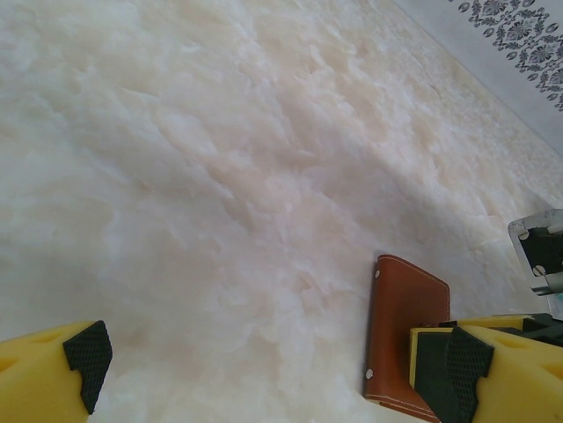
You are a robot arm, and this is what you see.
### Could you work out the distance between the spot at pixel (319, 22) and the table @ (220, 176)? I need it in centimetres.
23.5 centimetres

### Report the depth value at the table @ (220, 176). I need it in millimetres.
234 millimetres

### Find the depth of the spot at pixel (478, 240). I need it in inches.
14.9 inches

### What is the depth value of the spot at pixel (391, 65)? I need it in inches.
16.2 inches

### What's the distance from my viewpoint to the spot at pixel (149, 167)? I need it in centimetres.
20.9 centimetres

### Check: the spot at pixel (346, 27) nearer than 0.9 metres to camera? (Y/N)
Y

